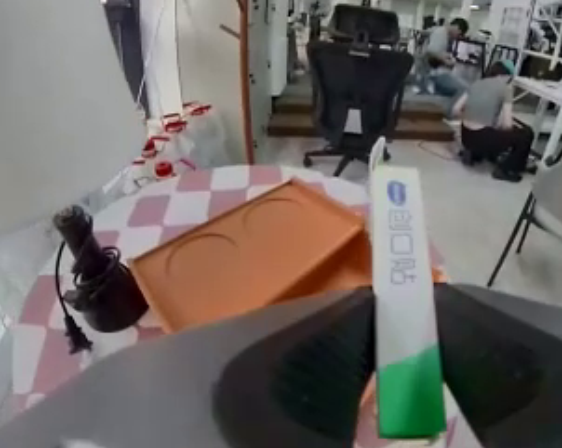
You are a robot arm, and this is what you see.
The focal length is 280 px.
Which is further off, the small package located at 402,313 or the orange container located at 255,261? the orange container
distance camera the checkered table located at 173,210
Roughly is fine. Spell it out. twenty inches
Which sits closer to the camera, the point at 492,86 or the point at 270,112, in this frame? the point at 492,86
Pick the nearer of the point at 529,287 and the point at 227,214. the point at 227,214
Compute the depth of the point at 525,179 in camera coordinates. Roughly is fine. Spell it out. sixty-seven inches
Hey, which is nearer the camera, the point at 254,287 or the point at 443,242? the point at 254,287
